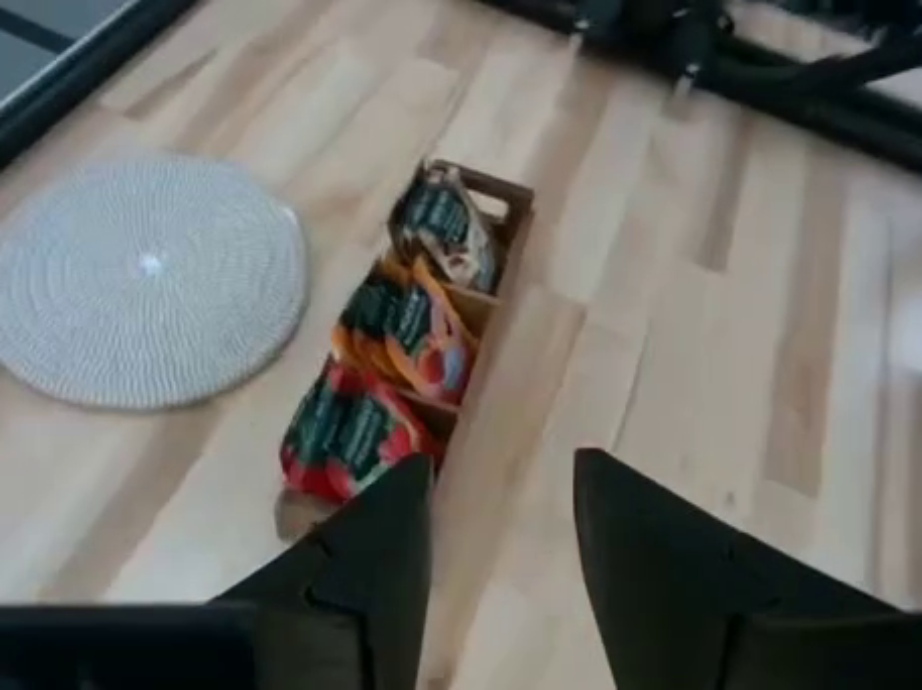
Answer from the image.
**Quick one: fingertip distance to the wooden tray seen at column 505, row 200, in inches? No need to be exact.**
13 in

